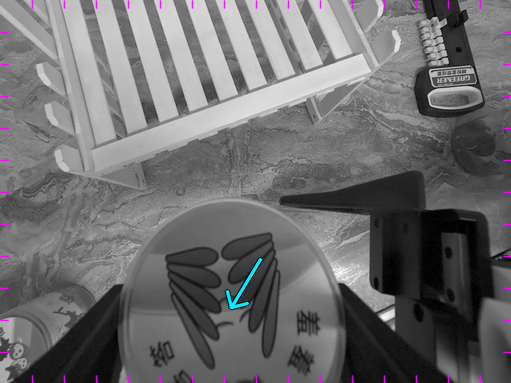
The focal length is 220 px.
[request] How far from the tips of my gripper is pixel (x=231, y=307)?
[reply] 1.5 centimetres
